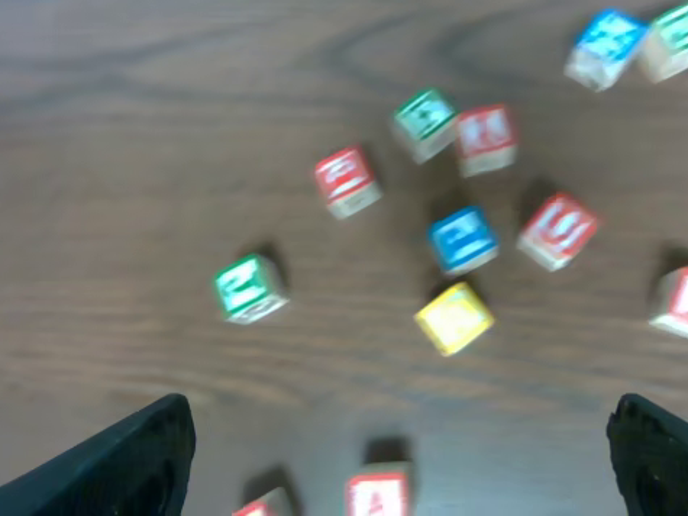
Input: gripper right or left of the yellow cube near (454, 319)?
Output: Left.
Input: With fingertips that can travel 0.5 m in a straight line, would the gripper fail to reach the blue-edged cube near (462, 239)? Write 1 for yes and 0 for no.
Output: 0
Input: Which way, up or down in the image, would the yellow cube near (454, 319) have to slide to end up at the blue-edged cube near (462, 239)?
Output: Up.
